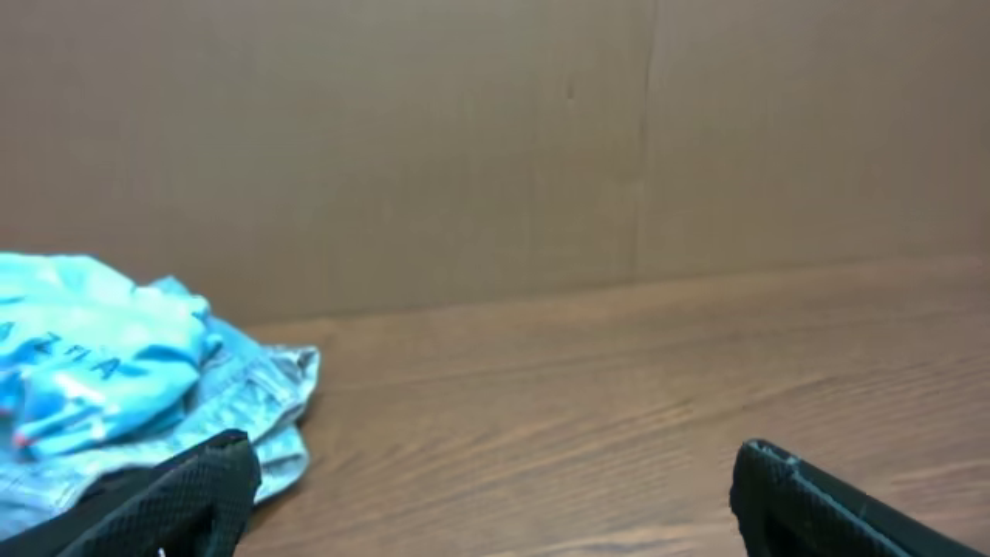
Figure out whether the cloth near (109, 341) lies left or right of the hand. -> left
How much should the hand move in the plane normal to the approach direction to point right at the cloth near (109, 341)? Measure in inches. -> 9.9 left, 4.1 down
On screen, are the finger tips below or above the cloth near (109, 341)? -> below
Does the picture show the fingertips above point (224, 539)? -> yes
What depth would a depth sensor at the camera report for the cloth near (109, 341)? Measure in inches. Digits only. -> 12.7
